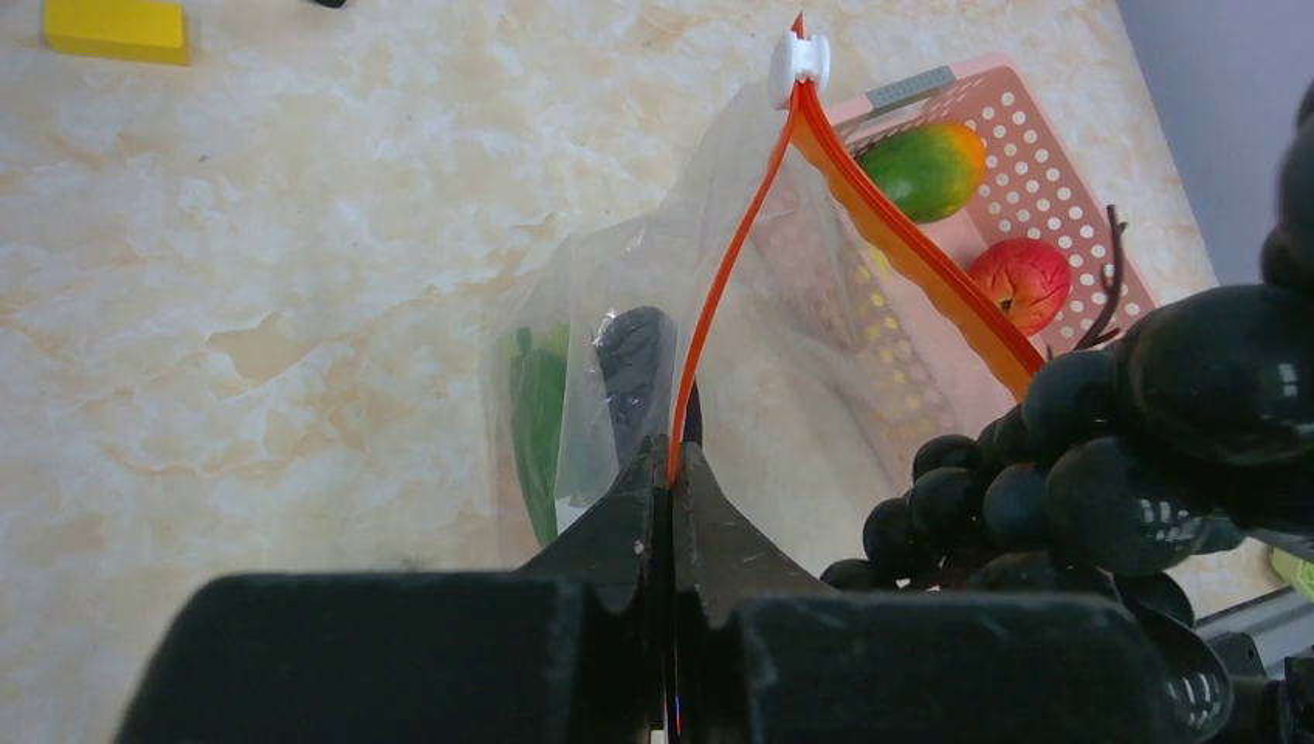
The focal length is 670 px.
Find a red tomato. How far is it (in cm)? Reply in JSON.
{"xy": [1023, 282], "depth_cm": 43.3}
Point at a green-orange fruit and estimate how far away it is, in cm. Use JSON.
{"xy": [921, 169], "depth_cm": 42.0}
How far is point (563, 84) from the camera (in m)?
0.40
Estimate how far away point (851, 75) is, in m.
0.50
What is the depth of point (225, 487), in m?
0.28
